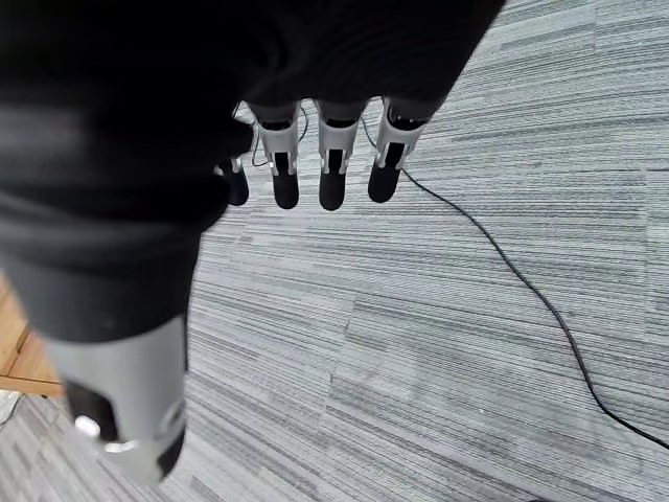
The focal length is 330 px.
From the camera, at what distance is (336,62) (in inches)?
2.75

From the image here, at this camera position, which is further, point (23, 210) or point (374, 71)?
point (374, 71)

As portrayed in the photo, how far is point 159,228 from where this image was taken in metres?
0.056

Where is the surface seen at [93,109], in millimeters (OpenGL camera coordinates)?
(-32, 22, -45)

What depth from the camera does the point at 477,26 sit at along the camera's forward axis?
2.68 inches

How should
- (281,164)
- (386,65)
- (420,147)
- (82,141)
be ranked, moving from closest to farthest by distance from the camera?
(82,141) < (386,65) < (281,164) < (420,147)

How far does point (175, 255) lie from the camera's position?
0.062 meters

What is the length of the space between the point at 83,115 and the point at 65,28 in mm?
10

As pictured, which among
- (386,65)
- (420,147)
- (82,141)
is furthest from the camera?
(420,147)

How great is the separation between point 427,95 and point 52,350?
0.328 feet

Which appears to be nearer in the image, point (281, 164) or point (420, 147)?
point (281, 164)

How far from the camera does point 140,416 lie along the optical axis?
0.241 feet

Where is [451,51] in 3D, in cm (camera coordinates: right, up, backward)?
(2.7, 4.8, -7.2)

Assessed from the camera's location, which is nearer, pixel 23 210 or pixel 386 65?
pixel 23 210

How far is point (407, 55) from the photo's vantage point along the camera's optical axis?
7.1cm

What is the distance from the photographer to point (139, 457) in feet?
0.259

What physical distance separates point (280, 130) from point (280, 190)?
0.150 ft

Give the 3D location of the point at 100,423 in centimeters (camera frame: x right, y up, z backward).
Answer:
(-4.8, -3.3, -7.0)

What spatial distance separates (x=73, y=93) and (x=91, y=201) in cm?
1.5

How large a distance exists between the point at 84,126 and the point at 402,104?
84mm

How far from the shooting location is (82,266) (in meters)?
0.053

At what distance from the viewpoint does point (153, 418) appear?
0.076 m
